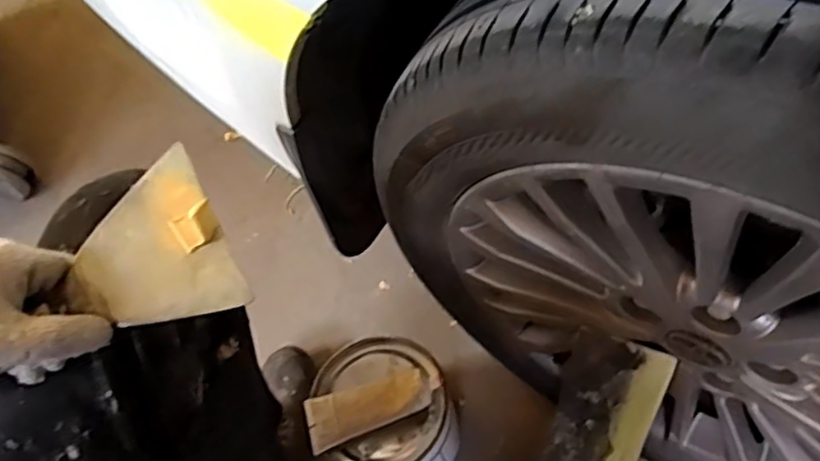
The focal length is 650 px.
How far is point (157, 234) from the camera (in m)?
0.406
